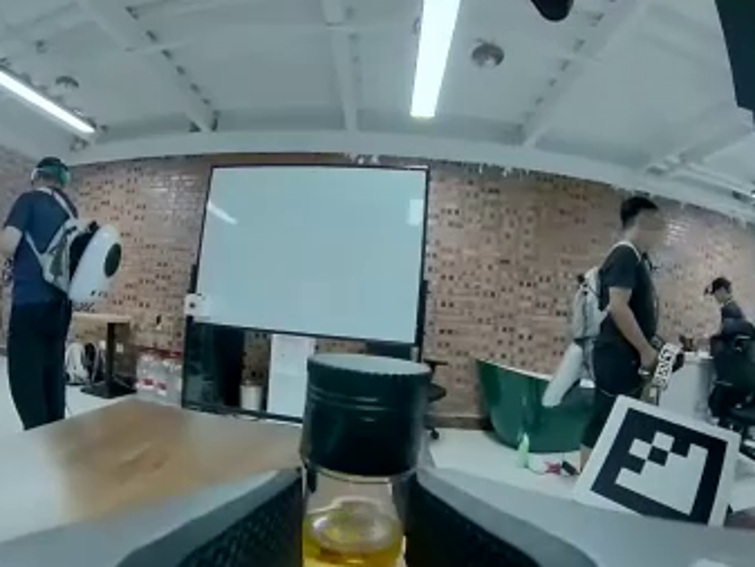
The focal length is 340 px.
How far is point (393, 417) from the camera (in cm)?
8.1
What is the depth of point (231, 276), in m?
1.725
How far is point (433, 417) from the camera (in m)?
2.936
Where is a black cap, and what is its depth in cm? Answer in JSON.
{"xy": [364, 424], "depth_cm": 8.0}
